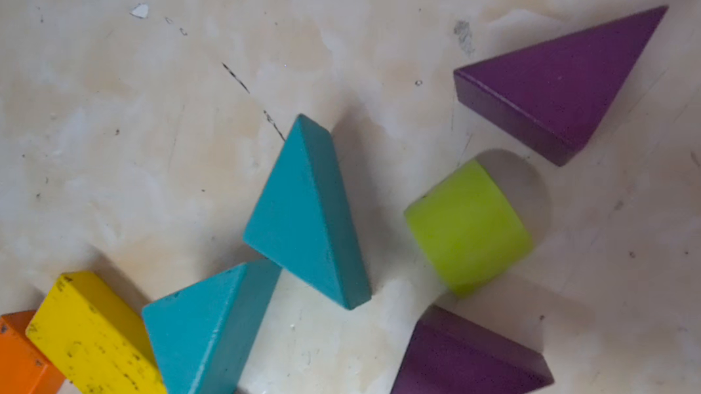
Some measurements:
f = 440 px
the lime-green block at pixel (464, 222) how wide
1.2 inches

Distance of the lime-green block at pixel (464, 222) from the lens?
5.5 inches

how far between the purple triangle at pixel (543, 91) and the lime-green block at pixel (464, 222)
1.6 inches

The purple triangle at pixel (543, 91) — depth?
4.8 inches

